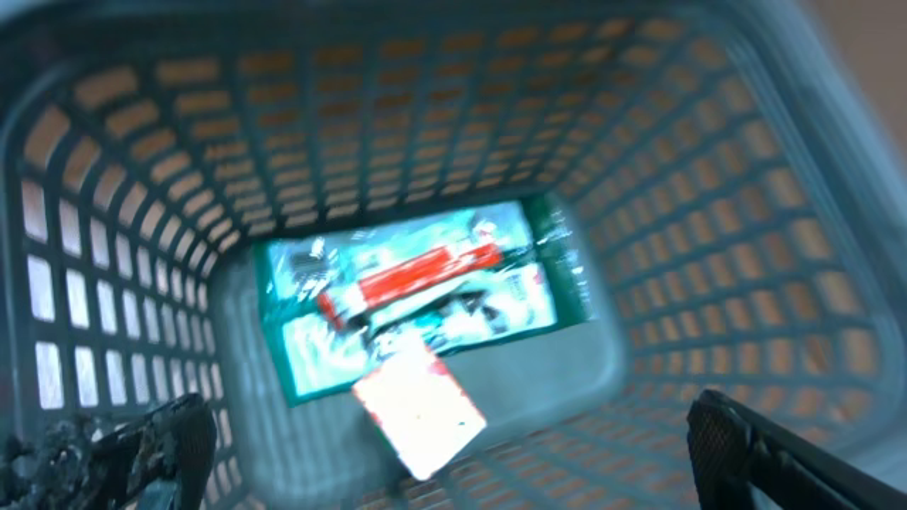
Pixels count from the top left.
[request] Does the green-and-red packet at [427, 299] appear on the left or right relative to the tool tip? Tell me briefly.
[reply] My answer: left.
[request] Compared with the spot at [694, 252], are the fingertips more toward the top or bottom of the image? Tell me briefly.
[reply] The fingertips are nearer the bottom of the image than the spot at [694, 252].
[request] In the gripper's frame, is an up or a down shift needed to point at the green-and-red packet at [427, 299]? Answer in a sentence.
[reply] Move the gripper down.
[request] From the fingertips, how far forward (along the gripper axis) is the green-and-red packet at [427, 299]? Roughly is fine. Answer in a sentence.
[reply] That'd be 27 cm.
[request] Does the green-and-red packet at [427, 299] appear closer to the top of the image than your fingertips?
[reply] Yes.
